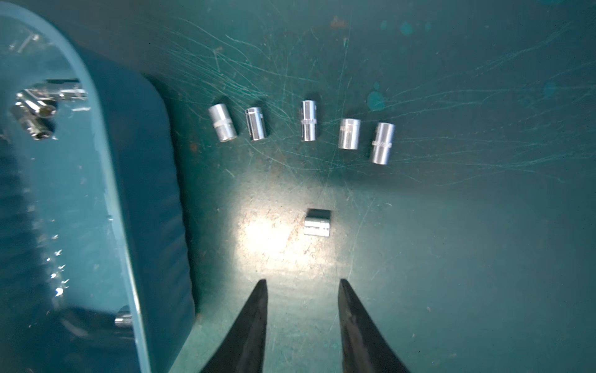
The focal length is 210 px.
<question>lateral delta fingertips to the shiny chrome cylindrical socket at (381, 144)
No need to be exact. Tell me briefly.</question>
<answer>Close to 56 mm to the right.</answer>
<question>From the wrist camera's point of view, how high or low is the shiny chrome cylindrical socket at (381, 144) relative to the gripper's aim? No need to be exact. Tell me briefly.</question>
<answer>Should be 46 mm up.</answer>
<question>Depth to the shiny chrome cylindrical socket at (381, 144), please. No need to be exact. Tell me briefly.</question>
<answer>Maybe 140 mm.</answer>
